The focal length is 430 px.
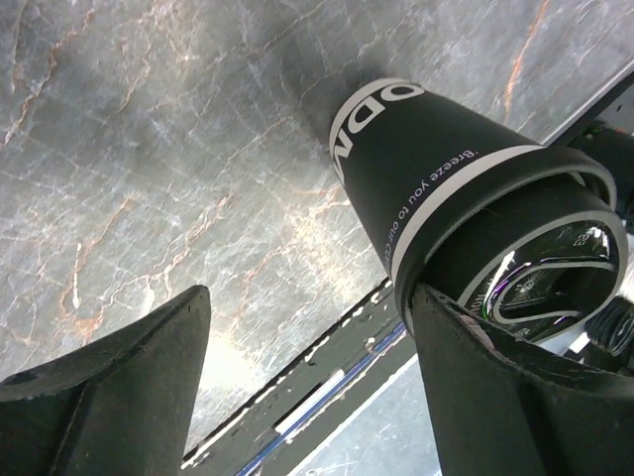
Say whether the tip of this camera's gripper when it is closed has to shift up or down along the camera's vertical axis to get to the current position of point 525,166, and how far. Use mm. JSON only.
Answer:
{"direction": "up", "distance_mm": 42}

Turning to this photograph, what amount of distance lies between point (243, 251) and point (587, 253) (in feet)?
0.520

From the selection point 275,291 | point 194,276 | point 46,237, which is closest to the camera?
point 46,237

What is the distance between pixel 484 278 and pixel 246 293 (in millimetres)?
149

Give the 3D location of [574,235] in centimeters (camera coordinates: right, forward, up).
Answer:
(8.5, 14.2, 0.1)

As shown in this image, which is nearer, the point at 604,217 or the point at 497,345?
the point at 497,345

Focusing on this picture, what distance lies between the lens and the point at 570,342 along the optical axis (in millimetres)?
704

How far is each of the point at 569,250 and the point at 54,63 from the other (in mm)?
188

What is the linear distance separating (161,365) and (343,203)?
174 millimetres

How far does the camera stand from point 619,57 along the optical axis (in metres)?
0.357

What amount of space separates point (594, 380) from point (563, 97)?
0.335 metres

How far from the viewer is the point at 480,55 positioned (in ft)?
0.860

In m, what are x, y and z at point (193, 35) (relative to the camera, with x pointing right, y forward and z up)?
(-0.048, 0.166, 0.079)

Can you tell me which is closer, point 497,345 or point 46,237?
point 497,345

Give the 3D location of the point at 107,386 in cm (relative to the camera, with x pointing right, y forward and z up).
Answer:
(-3.7, 7.4, -2.6)

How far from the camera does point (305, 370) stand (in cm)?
32.1

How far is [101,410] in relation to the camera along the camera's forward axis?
0.237ft

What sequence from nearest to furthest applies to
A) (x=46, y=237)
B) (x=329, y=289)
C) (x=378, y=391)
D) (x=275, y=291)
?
1. (x=46, y=237)
2. (x=275, y=291)
3. (x=329, y=289)
4. (x=378, y=391)

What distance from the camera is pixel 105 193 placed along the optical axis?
177 mm

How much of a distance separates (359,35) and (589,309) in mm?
158

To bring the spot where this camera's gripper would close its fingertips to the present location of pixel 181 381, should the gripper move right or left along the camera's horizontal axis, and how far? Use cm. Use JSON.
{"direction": "left", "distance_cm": 3.4}

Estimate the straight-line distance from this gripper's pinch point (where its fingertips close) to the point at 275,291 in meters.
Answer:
0.116

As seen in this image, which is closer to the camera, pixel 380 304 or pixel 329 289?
pixel 329 289

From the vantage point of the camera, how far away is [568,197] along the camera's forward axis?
136 millimetres

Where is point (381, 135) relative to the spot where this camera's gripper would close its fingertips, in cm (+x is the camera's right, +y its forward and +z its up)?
(3.0, 3.4, 6.3)

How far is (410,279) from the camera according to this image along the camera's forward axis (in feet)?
0.473

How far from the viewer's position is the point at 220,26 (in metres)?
0.170
